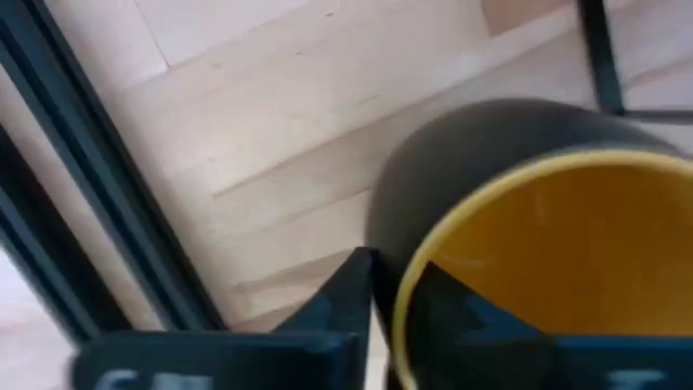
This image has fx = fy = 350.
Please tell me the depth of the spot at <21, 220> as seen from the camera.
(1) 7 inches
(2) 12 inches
(1)
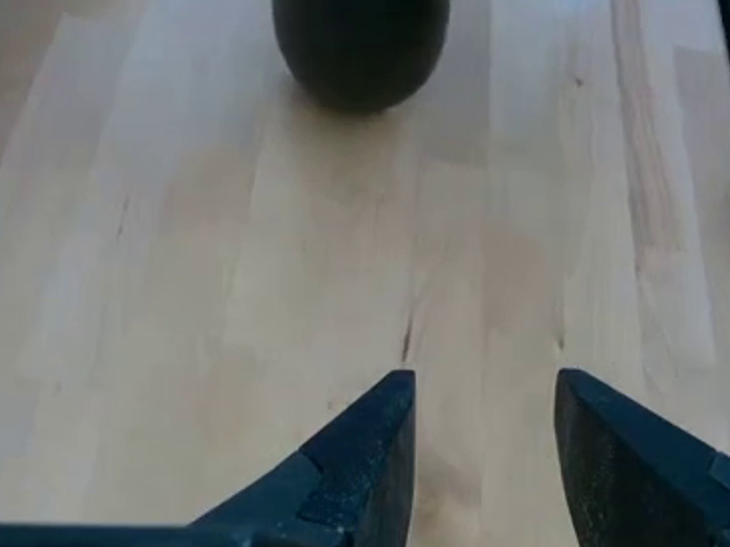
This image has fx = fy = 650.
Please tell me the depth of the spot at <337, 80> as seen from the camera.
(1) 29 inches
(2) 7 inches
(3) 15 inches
(3)
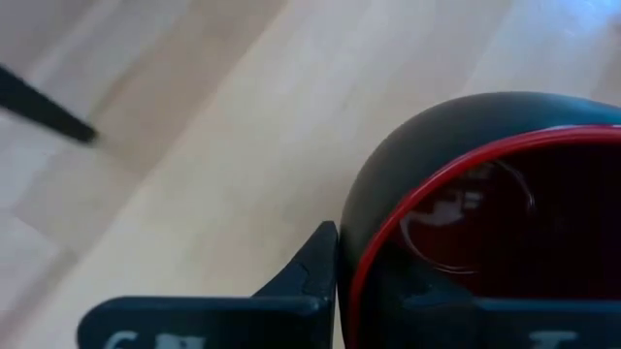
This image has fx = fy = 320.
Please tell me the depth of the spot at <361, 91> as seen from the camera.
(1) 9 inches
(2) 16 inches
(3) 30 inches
(1)
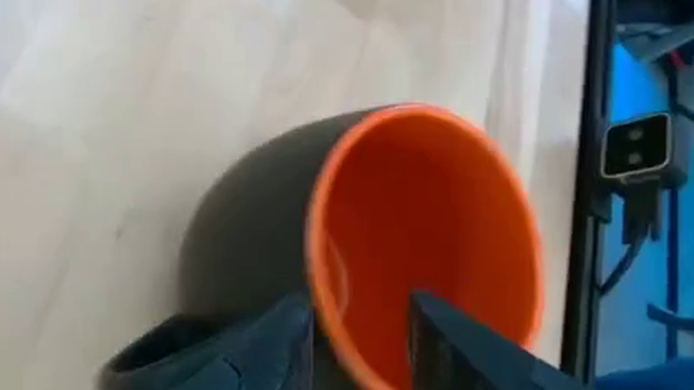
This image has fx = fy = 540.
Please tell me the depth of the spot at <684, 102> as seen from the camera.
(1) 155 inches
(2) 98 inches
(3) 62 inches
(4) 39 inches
(2)
